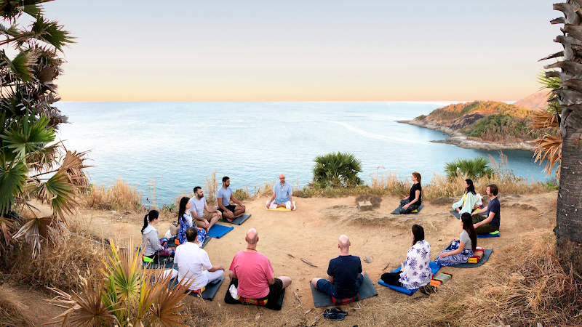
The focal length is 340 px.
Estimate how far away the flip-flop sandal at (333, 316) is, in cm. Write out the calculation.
Endpoints: (323, 315), (344, 317)
Physical span ≈ 33.5 cm
Span in the image = √((344 − 323)² + (317 − 315)²) = 21 px
Distance from the camera = focal length × physical span ÷ span in the image = 340 × 33.5 ÷ 21 = 542.4 cm
